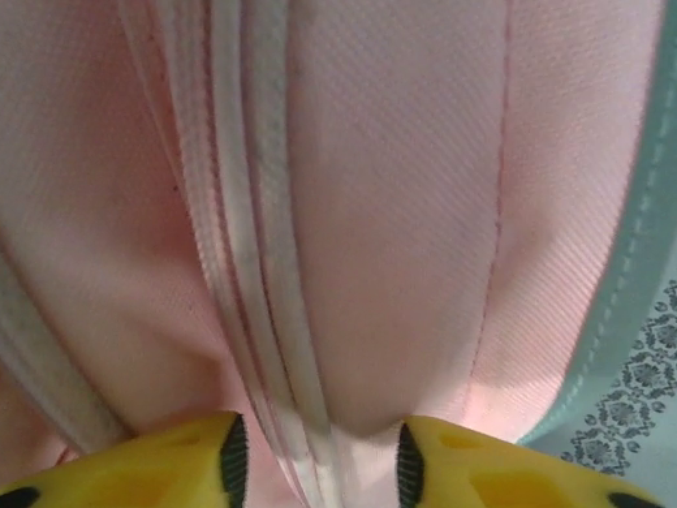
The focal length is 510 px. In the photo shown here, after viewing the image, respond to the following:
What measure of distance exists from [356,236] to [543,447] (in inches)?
29.18

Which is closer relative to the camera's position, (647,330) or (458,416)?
(458,416)

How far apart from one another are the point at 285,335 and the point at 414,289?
0.087 ft

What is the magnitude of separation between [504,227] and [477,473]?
0.043 metres

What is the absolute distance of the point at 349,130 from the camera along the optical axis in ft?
0.256

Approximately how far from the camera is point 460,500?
0.208 ft

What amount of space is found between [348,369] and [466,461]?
0.031m

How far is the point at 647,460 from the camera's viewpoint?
65.4cm

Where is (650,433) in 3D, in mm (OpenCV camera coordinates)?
(396, 228, 662)

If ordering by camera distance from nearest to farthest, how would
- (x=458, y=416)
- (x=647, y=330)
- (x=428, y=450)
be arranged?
(x=428, y=450)
(x=458, y=416)
(x=647, y=330)

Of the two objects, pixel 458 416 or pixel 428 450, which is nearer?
pixel 428 450

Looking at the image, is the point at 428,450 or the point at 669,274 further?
the point at 669,274

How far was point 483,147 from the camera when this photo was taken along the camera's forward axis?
87 millimetres

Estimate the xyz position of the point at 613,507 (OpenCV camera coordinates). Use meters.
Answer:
(0.033, 0.030, 0.062)

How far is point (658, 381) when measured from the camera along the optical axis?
0.674 metres

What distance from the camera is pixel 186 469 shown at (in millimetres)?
69

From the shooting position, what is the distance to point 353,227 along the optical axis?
87 millimetres

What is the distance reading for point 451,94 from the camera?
0.081 m

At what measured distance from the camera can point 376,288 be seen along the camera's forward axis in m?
0.097

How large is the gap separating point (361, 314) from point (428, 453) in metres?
0.030

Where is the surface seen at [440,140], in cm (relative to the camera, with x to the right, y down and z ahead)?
(1.7, -1.9, 8.4)

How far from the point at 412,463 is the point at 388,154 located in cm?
4.9

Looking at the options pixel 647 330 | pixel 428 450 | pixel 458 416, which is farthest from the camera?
pixel 647 330
